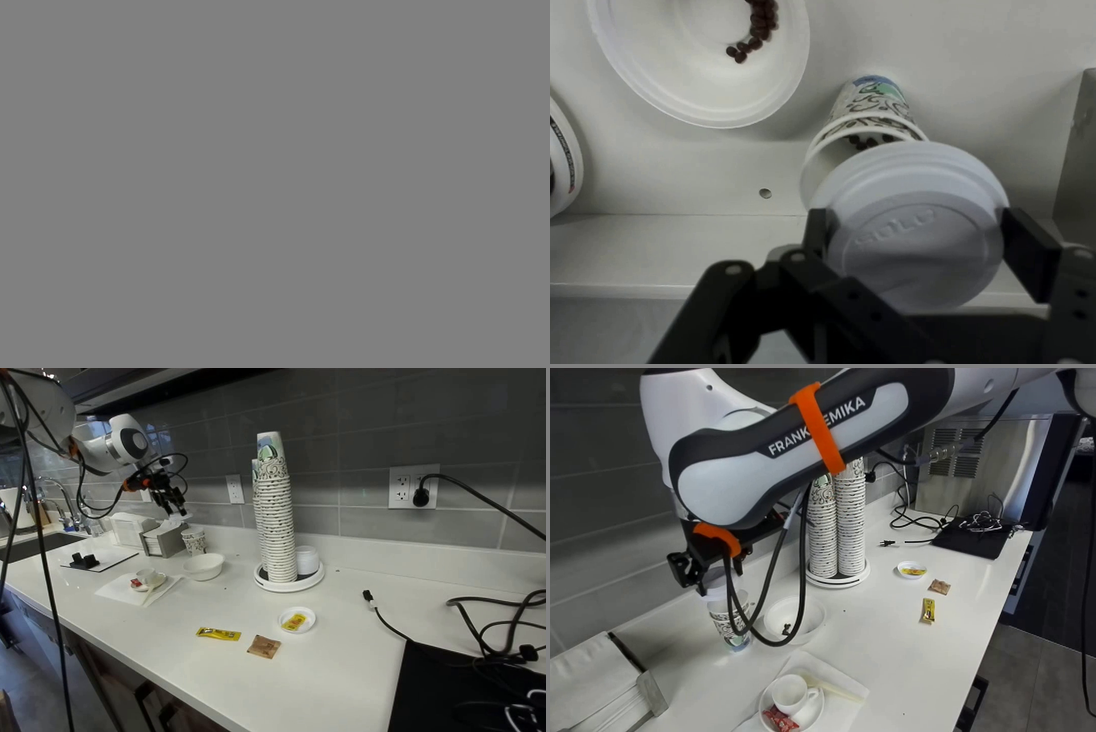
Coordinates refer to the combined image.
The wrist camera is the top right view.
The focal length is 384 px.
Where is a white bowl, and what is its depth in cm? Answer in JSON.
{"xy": [701, 91], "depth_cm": 31.8}
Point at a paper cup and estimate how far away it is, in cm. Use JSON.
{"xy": [868, 100], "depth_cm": 25.9}
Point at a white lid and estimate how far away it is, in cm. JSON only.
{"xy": [915, 238], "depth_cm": 14.5}
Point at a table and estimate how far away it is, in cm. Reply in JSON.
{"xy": [977, 29], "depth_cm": 30.6}
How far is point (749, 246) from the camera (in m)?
0.41
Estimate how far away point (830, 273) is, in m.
0.11
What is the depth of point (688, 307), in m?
0.10
